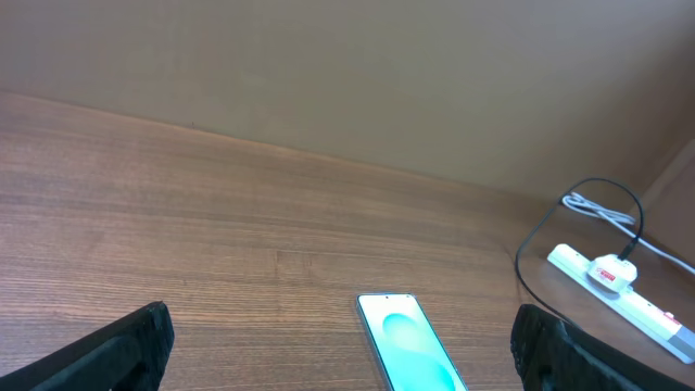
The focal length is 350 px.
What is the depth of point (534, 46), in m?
0.626
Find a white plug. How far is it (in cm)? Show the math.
Position in the image: (611, 270)
Opposite edges: (605, 286), (618, 259)
Apparent span = √((618 − 605)² + (286 − 259)²) = 30 px
True span ≈ 4.4 cm
Distance from the camera = focal length × true span ÷ apparent span = 350 × 4.4 ÷ 30 = 51.3 cm
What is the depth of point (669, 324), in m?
0.470
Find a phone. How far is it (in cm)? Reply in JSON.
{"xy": [418, 368], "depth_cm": 30.2}
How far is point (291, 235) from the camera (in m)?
0.419
